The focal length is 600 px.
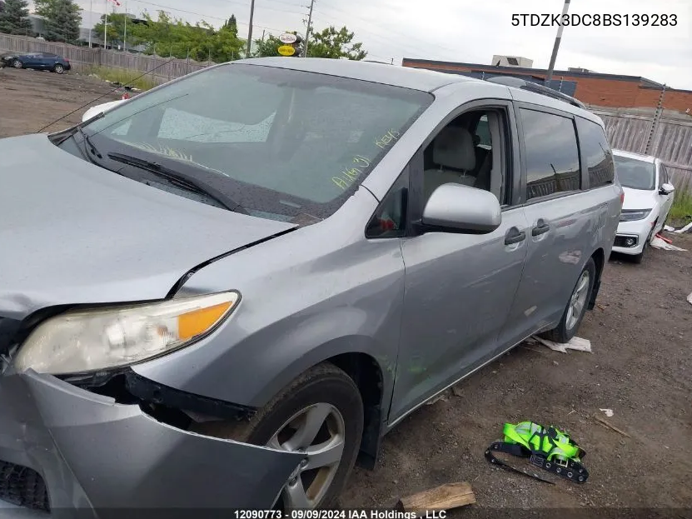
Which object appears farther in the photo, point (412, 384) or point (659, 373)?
point (659, 373)

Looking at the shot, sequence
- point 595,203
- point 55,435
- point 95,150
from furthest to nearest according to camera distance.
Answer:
1. point 595,203
2. point 95,150
3. point 55,435

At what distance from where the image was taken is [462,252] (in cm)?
276

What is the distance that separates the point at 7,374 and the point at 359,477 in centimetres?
180

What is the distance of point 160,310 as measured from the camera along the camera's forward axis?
1.70 m

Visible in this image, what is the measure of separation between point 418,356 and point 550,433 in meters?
1.36

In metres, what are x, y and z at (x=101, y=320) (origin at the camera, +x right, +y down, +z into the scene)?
(-0.69, 0.17, 1.67)

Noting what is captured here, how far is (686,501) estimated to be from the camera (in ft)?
10.5

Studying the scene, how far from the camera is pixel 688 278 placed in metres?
8.47

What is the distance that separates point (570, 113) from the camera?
4.24 m

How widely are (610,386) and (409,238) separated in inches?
114

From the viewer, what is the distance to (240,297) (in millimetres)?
1789

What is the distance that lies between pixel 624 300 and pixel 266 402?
6.19 metres

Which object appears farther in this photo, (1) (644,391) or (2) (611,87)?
(2) (611,87)

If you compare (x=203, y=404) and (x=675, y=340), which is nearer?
(x=203, y=404)

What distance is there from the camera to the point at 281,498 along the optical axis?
2.17 metres

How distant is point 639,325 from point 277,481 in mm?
5307

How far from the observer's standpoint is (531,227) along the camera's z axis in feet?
11.1

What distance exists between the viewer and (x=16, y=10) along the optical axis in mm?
70289

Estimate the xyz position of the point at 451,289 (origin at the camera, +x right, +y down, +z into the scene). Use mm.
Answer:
(481, 136, 2718)

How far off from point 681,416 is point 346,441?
297 cm

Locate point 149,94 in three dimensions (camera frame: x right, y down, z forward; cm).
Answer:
(-109, -92, 331)

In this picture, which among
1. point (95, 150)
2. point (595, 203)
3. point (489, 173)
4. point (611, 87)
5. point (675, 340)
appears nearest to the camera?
point (95, 150)
